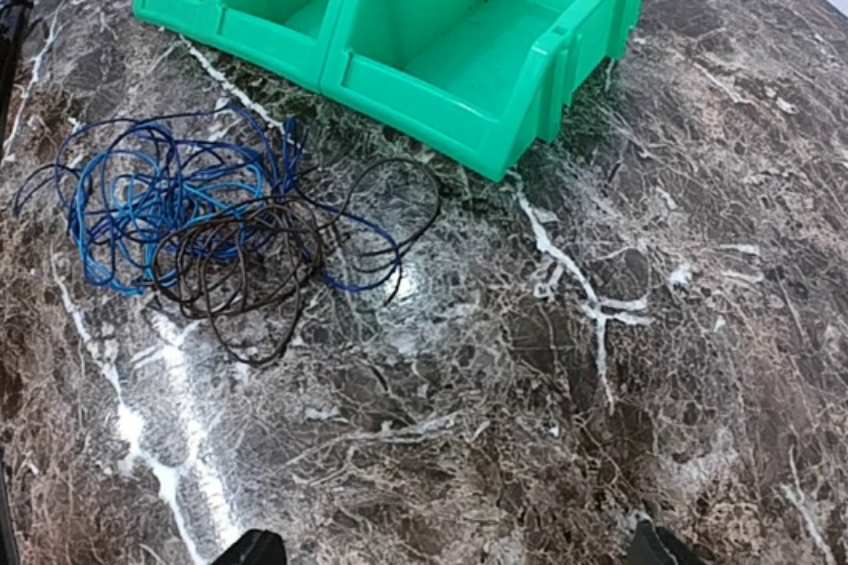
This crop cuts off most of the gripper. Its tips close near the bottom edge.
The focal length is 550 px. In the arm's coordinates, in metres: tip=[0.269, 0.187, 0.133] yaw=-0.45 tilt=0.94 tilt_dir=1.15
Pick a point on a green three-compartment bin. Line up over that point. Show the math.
Green three-compartment bin: pixel (453, 18)
Where the gripper would land: (469, 558)
Offset right in the image: about -0.005 m
Offset up in the image: about 0.321 m
Image right, in the arm's axes = (cos(yaw), sin(yaw)) = (cos(-0.45), sin(-0.45)) = (0.900, -0.435)
Image up, in the arm's axes = (-sin(yaw), cos(yaw)) = (0.435, 0.900)
Move = offset right * image right + offset up * image up = -0.005 * (0.900, -0.435) + 0.321 * (0.435, 0.900) = (0.135, 0.291) m
New position = tip + move = (0.269, 0.187) + (0.135, 0.291) = (0.404, 0.478) m
Length of the move = sqrt(0.135^2 + 0.291^2) = 0.321 m
Lined up to begin with (within 0.02 m)? 0.321 >= 0.02, so no
